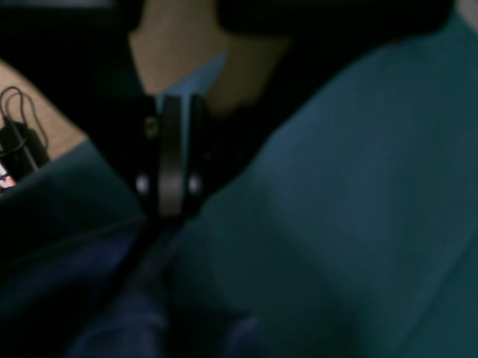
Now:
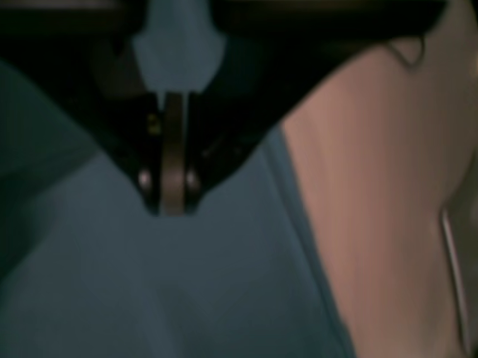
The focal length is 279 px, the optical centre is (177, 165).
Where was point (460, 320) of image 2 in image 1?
out of view
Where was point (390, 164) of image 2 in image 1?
out of view
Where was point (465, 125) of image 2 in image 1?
out of view
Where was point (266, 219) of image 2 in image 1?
out of view
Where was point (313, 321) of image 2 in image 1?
out of view
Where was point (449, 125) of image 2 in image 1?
out of view
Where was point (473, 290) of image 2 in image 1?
out of view
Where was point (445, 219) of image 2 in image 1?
out of view
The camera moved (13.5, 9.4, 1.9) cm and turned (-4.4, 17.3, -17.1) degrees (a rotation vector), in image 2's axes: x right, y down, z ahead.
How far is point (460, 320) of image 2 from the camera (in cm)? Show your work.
Match in image 1: out of view, so can't triangulate
Estimated depth ~ 47.7 cm
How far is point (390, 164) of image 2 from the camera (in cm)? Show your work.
Match in image 1: out of view, so can't triangulate
Estimated depth ~ 42.5 cm
